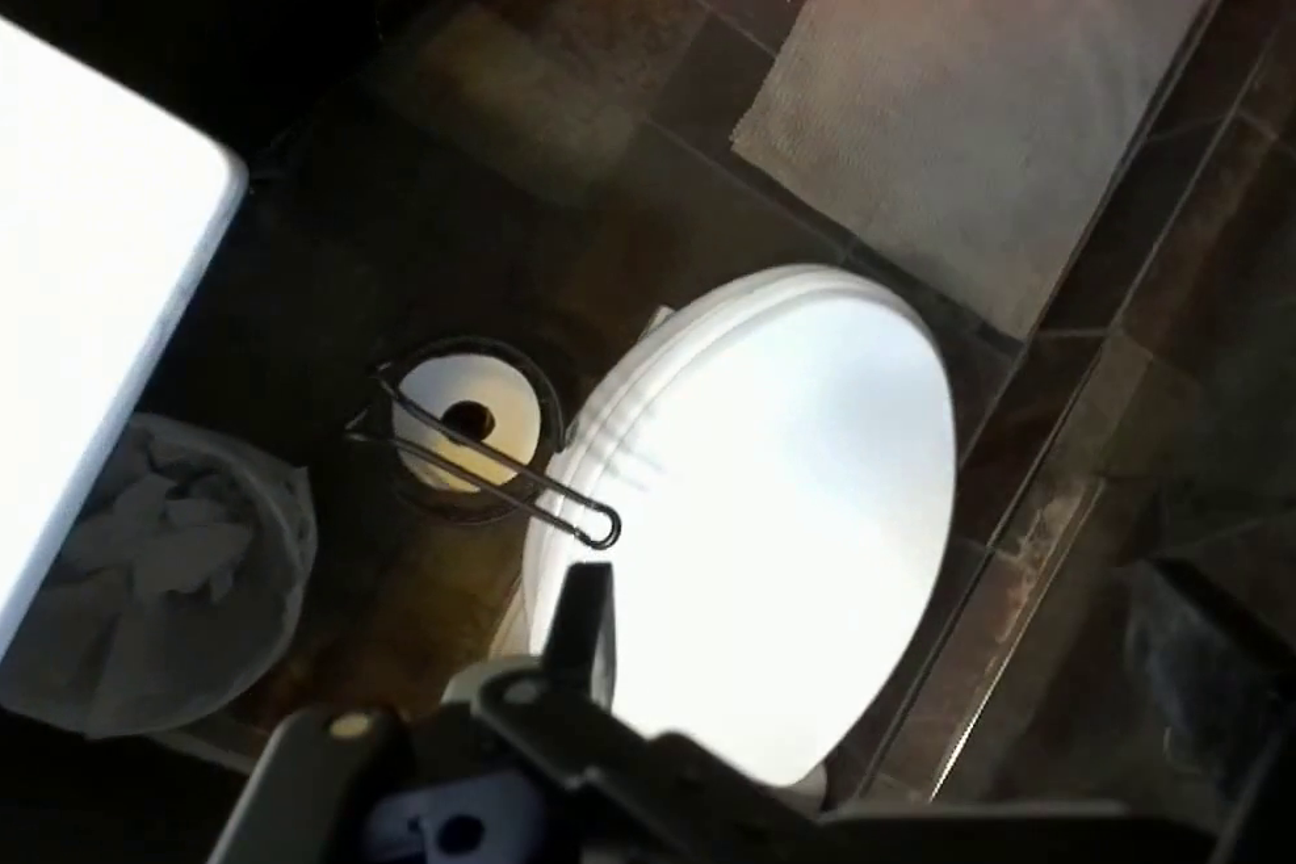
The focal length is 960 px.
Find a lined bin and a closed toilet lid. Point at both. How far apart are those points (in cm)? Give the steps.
Lined bin: pixel (166, 591), depth ≈ 97.2 cm
Closed toilet lid: pixel (796, 527), depth ≈ 84.8 cm
Gap in the image plane ≈ 62.7 cm
Depth gap = 97.2 - 84.8 = 12.4 cm
Total distance = sqrt(gap in the image plane^2 + depth gap^2) = sqrt(62.7^2 + 12.4^2) = 63.9 cm
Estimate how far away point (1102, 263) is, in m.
1.248
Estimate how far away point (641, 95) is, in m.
1.151
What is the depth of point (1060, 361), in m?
1.223
